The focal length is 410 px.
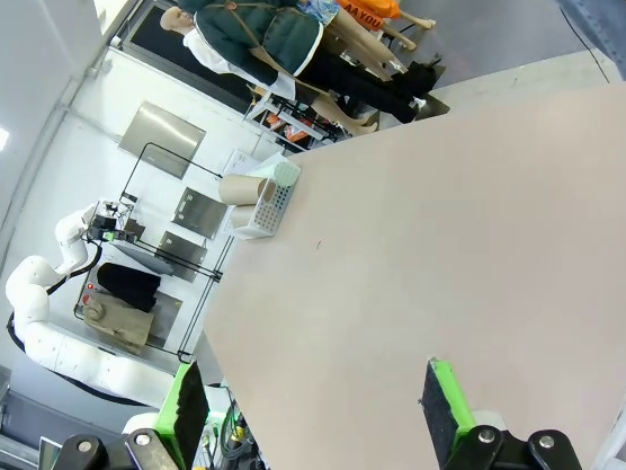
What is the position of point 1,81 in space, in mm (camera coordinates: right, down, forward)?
(-2130, -1078, 2081)

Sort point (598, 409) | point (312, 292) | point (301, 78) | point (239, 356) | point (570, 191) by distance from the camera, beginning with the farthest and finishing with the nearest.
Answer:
point (301, 78) → point (239, 356) → point (312, 292) → point (570, 191) → point (598, 409)

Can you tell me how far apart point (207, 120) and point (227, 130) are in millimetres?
259

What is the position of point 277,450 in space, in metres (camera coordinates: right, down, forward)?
(-0.055, 0.330, 0.568)

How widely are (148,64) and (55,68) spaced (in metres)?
1.302

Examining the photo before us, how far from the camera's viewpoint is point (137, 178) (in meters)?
4.008

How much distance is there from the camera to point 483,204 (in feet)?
1.424

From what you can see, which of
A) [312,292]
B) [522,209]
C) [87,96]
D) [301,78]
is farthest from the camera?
[87,96]

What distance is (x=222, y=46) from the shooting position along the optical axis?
1946 mm

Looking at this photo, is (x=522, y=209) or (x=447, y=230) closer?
(x=522, y=209)

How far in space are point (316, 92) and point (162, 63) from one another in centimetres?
252.4

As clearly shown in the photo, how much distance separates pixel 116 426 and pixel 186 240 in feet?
8.163

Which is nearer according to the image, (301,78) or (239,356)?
(239,356)

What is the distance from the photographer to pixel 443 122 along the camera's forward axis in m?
0.572

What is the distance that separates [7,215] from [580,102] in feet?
14.529

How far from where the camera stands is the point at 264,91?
11.124ft

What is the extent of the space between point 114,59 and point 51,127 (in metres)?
1.050

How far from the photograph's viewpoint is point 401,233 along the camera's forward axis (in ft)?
1.795

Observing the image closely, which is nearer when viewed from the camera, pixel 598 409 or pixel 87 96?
pixel 598 409

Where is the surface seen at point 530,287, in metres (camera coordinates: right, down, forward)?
(0.200, 0.047, 0.336)

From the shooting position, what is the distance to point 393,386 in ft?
1.418

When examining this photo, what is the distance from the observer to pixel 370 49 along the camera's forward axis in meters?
2.406

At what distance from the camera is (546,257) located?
33.3cm
